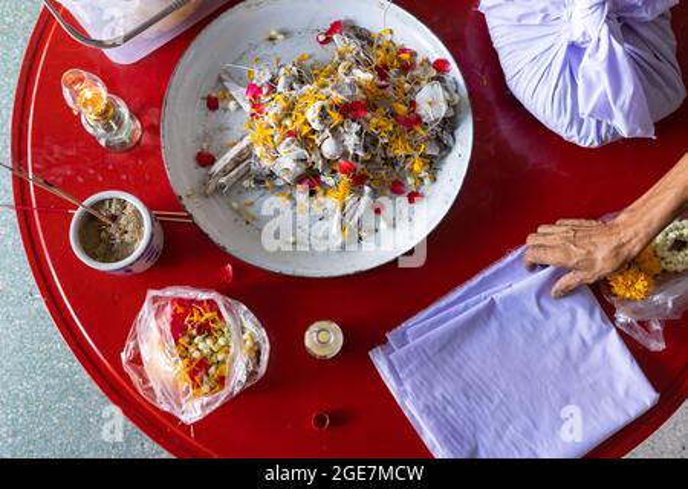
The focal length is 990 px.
[request] How far from the purple-tinted cloth near (514, 369) is the plastic bag of flower near (193, 350)?
[reply] 44 centimetres
[request] Would the small glass bottle near (101, 110) go between two walls 3.5 centimetres apart?
[reply] No
[request] Hey, how wide's the purple-tinted cloth near (514, 369)?
[reply] 39 centimetres
[request] Let me know the depth of the small glass bottle near (101, 110).
[reply] 138 centimetres
[request] Any idea how wide the plastic bag of flower near (193, 350) is?
[reply] 20 centimetres
